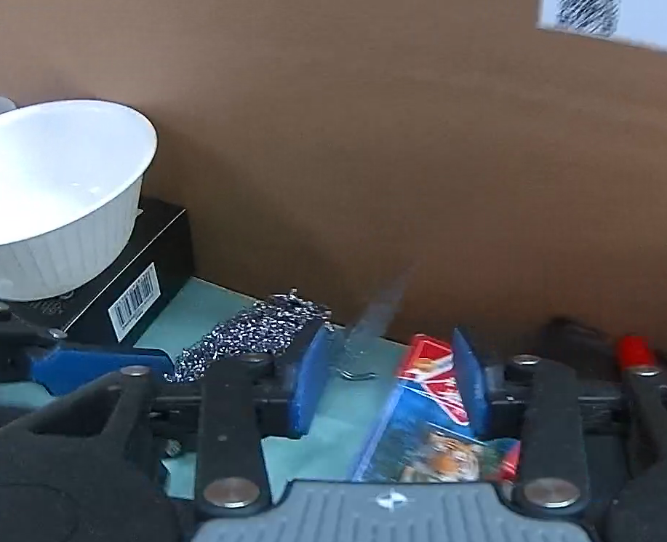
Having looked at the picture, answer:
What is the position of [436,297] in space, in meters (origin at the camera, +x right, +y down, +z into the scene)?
(0.040, 0.010, 0.207)

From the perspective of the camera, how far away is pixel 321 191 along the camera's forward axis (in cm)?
19.9

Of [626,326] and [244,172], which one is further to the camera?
[244,172]

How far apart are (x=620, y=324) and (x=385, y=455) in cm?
9.8

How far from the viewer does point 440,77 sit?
0.15 metres

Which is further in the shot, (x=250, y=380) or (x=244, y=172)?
(x=244, y=172)

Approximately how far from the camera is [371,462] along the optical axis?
0.18m

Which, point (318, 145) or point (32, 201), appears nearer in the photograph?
point (318, 145)

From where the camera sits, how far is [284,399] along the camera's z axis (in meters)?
0.08

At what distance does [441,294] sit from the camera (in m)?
0.20

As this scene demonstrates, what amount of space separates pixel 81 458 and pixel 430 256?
152 millimetres

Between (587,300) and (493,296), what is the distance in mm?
35

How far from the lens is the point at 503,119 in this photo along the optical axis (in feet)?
0.51

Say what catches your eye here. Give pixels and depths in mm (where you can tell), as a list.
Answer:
- tiger [429, 430]: 186 mm
- red-capped marker [634, 353]
- scouring ball [254, 332]

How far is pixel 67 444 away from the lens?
0.07 m

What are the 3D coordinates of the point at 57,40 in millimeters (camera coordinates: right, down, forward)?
(-133, -102, 214)

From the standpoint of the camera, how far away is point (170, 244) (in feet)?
0.79
